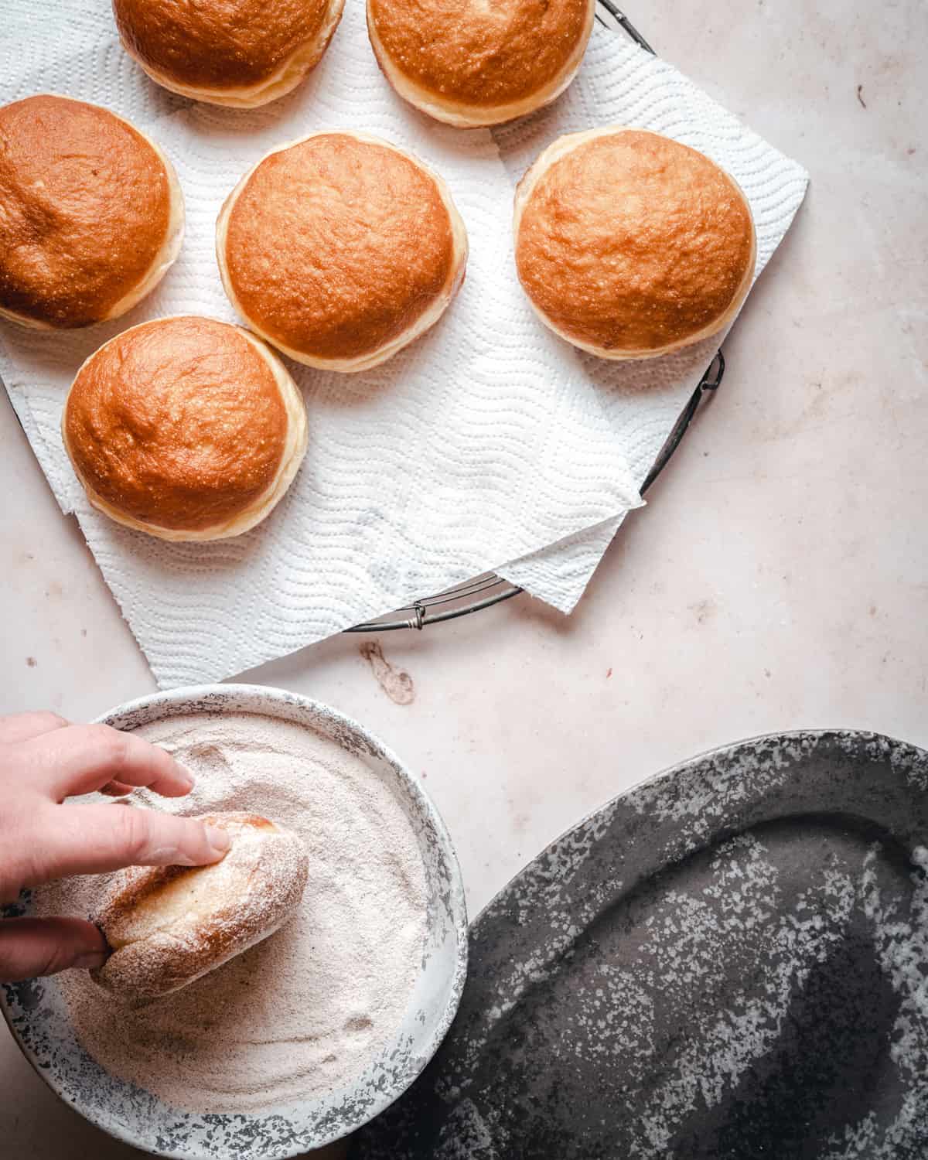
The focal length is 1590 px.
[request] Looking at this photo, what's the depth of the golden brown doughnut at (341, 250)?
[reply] Estimated at 55.8 centimetres.
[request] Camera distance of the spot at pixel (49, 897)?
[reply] Close to 53.5 centimetres.
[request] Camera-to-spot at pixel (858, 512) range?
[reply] Maybe 61.1 centimetres.
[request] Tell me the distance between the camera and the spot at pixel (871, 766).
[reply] Roughly 58.1 centimetres from the viewpoint.
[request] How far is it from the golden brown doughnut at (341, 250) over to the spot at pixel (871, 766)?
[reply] About 26.8 centimetres.
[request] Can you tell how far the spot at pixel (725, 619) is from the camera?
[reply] 61.0 centimetres, roughly.
